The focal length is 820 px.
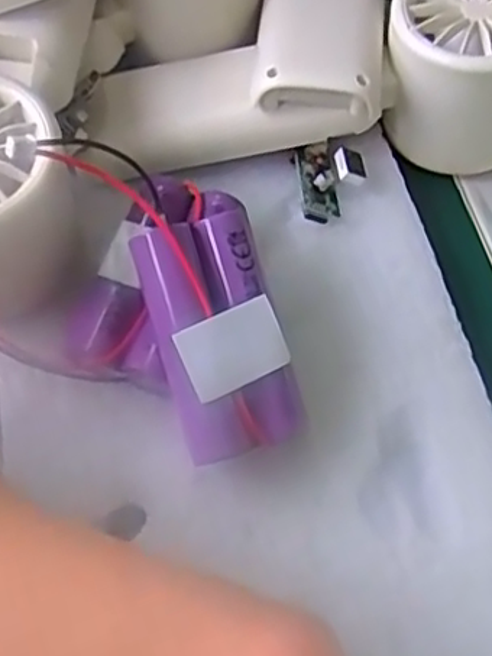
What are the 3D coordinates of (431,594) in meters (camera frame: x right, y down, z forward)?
(0.051, 0.073, 0.226)

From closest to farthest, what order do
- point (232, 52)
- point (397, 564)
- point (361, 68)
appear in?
point (397, 564)
point (361, 68)
point (232, 52)

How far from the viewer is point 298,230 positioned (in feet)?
0.900

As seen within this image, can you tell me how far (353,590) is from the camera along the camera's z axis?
0.225 metres

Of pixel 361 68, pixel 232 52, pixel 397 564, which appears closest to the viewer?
pixel 397 564

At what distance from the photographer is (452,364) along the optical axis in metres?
0.257

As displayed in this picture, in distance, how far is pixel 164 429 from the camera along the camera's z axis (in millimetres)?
244

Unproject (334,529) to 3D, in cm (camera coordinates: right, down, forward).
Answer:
(2.5, 5.7, 23.2)

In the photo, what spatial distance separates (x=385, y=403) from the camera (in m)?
0.252

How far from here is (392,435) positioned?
0.247m

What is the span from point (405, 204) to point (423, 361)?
6.0 cm

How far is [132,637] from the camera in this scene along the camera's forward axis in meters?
0.146

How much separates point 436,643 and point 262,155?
16.1 centimetres

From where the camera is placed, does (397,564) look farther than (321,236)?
No

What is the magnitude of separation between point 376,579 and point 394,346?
7.2cm

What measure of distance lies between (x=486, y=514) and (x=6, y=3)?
209 mm

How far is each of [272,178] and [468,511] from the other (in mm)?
126

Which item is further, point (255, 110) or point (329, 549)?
point (255, 110)

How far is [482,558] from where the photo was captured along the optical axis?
0.760 feet

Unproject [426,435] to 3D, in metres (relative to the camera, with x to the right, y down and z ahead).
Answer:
(0.054, 0.032, 0.247)

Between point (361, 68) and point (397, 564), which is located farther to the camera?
point (361, 68)

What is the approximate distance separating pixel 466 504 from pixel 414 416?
3.0 centimetres

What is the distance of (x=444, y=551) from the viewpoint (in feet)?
0.760
